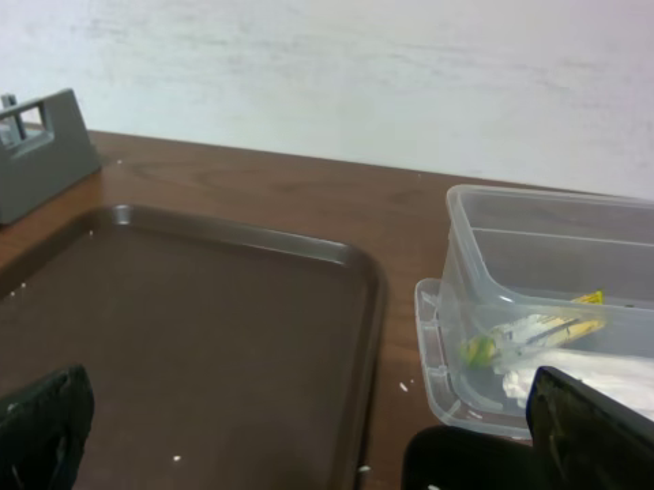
The extra depth of the surface at (436, 210) over the surface at (645, 204) is 182 mm.
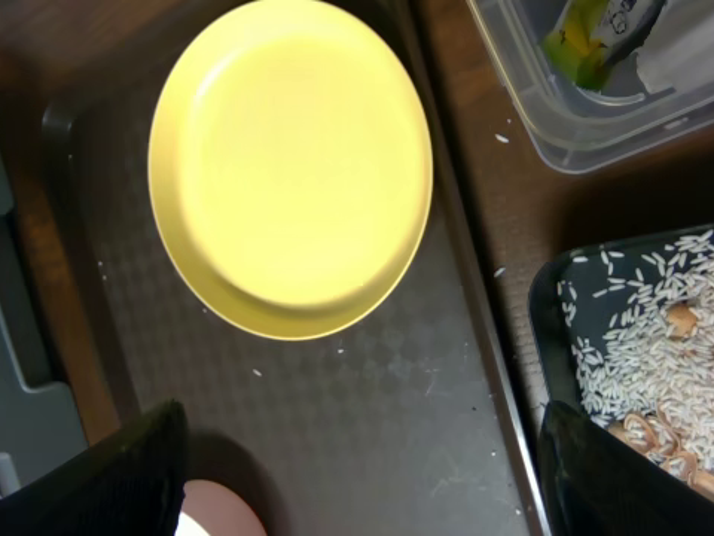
The extra depth of the surface at (128, 276) over the surface at (579, 209) is 132 mm.
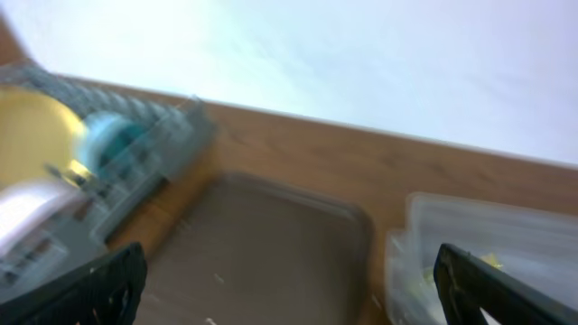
The extra depth of the surface at (92, 75) over the surface at (22, 161) is 361 mm.
